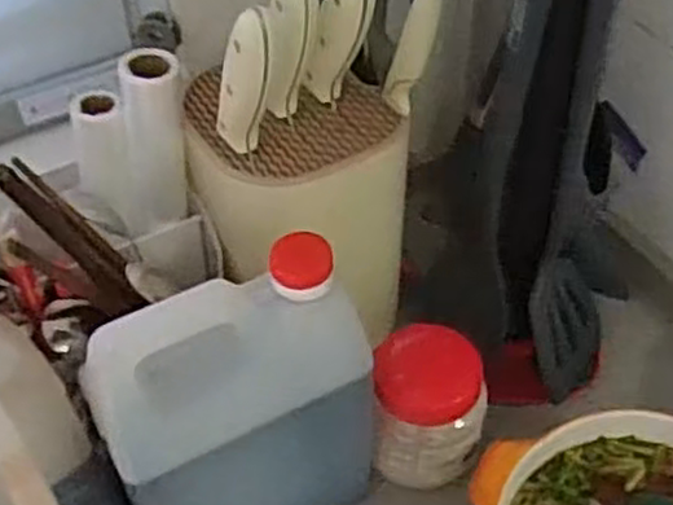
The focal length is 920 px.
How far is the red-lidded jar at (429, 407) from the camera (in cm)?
63.2
